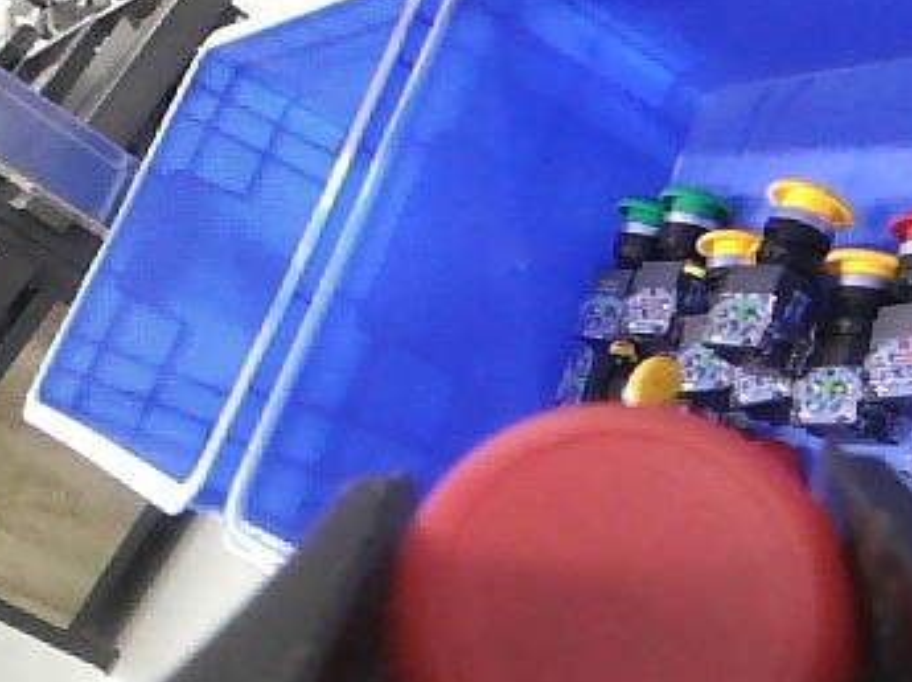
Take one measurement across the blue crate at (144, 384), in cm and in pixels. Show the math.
Real size ≈ 32.1 cm
Opposite edges: (114, 475), (316, 12)
Size in the image = √((316 − 114)² + (475 − 12)²) = 505 px
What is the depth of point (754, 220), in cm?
62.7
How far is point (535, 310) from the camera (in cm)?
66.3
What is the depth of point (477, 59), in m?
0.65
